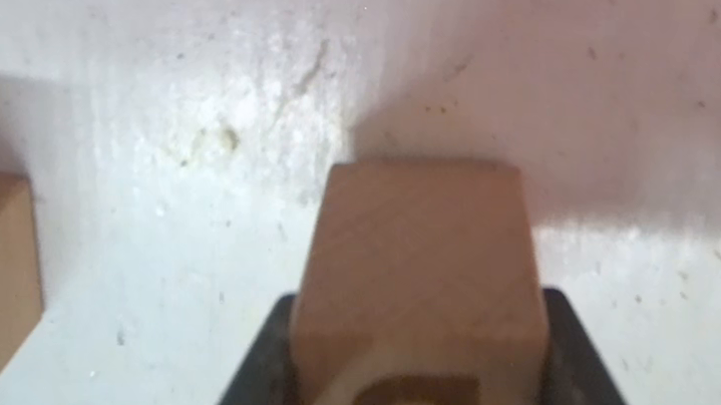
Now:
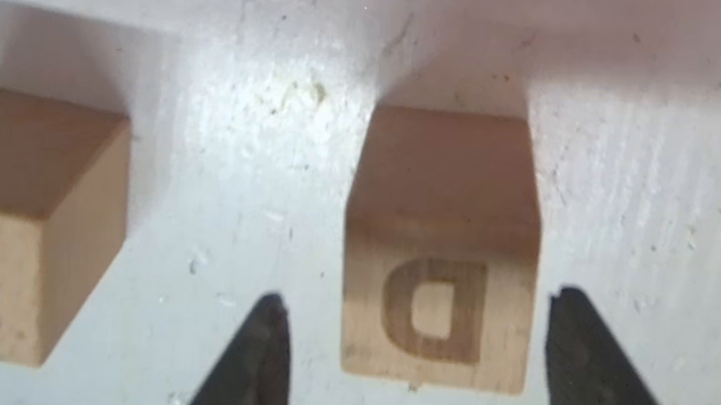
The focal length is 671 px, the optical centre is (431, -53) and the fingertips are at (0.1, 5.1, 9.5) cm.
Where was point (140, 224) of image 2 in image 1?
[57, 294]
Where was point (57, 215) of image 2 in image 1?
out of view
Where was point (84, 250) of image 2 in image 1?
out of view
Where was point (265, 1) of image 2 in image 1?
[157, 39]
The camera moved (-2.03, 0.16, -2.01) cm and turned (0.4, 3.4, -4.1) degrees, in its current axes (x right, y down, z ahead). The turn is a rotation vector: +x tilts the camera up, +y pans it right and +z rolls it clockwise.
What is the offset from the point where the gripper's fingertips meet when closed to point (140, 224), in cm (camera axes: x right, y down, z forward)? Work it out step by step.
Same point in image 1: (57, 294)
Lens distortion: small
Without the rotation = (57, 294) rotated by (-0.4, -3.4, 4.1) degrees = (-24, 283)
Shift in x = -24 − 140 = -164 px
Pixels from centre = -24 − 431 = -455 px
Depth = (focal length × move right − pixels from centre × move ahead) ÷ shift = (671 × (-2.03) − (-455) × (-2.01)) ÷ (-164) = (-1362.13 − 914.55) ÷ (-164) = -2276.68 ÷ (-164) = 13.9 cm
Right of the camera ≈ -6.0 cm
Down from the camera ≈ 5.4 cm
From the fingertips = (right, down, depth) − fingertips = (-6.0, 5.4, 13.9) − (0.1, 5.1, 9.5) = (-6.1, 0.3, 4.4) cm
Between the fingers? no
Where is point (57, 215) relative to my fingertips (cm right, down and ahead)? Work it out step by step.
Same point in image 1: out of view, so can't triangulate
Depth ≈ 11.1 cm
Right of the camera ≈ -6.2 cm
Down from the camera ≈ 4.1 cm
From the fingertips = (right, down, depth) − fingertips = (-6.2, 4.1, 11.1) − (0.1, 5.1, 9.5) = (-6.3, -1.0, 1.6) cm
Between the fingers? no
